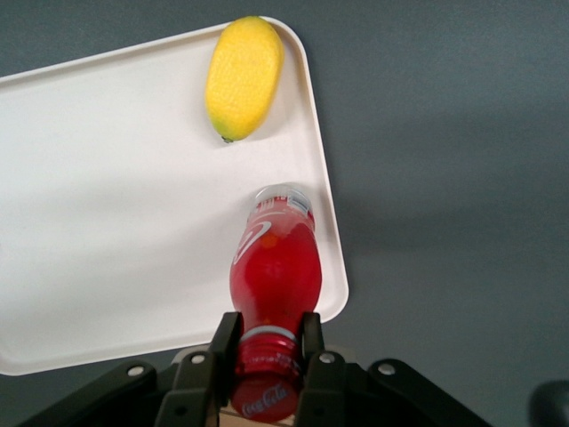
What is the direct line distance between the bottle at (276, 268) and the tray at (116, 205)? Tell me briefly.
approx 20.6 centimetres
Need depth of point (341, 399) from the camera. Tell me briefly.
Around 8.1 centimetres.
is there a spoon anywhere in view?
No, there's no spoon in view.
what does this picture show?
A black gripper holding a red Coca-Cola bottle at the edge of a white tray that has a yellow fruit on it.
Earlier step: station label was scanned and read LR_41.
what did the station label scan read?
The station label read LR_41.
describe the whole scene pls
A white tray with rounded corners sits on a dark grey surface, with a yellow fruit near its far corner. A black two-jaw gripper at the bottom of the frame has a red Coca-Cola bottle between its fingers, with the bottle reaching over the tray.
